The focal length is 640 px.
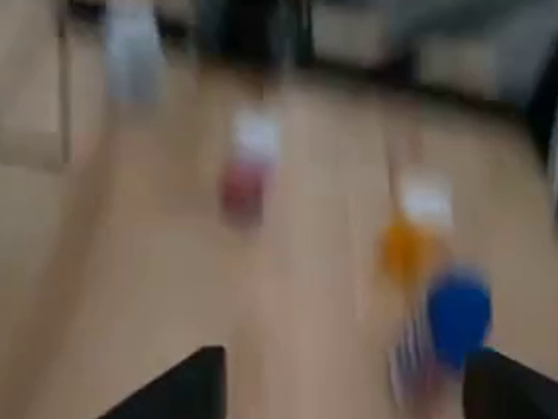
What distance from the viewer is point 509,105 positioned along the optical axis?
2.479ft

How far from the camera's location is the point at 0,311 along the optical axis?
0.40 meters

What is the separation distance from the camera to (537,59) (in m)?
0.75

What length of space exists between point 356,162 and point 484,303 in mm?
258

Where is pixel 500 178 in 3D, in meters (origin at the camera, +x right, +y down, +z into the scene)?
(0.229, -0.032, 0.655)

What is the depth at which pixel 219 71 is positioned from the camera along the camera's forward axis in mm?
671

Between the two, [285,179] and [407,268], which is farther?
[285,179]

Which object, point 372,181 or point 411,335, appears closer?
point 411,335

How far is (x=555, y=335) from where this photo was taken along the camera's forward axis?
50.3cm

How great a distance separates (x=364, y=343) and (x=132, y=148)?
0.26m

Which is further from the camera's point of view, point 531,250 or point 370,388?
point 531,250

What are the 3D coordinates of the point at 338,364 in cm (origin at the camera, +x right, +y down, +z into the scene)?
(4.2, 10.7, 43.1)

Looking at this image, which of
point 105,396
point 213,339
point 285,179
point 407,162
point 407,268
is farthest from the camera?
point 407,162

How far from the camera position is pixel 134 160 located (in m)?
0.54

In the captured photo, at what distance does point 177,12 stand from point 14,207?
1.116ft

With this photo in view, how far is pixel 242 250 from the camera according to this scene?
49.1 cm

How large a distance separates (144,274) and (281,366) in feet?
0.39

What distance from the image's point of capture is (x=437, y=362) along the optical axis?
0.40 meters

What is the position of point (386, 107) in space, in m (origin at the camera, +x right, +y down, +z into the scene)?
(0.117, -0.110, 0.703)

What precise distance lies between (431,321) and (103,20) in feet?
1.59

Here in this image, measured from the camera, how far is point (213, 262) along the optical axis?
0.47 meters

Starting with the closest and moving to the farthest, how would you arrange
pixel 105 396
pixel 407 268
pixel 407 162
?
pixel 105 396, pixel 407 268, pixel 407 162

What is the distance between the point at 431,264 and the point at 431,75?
30.2 centimetres
